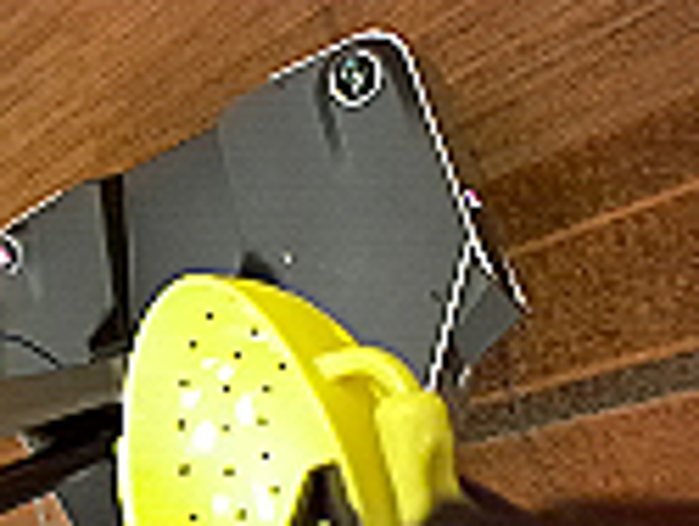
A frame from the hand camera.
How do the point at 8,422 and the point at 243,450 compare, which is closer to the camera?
point at 243,450
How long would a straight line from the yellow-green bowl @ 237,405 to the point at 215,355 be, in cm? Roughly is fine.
2
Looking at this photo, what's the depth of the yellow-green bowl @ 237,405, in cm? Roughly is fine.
19
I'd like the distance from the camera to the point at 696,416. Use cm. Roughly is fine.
65
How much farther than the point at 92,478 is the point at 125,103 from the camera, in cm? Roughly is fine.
37
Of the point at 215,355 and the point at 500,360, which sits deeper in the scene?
point at 500,360
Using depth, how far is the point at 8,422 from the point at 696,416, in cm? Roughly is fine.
73
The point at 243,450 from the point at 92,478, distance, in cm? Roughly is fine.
50
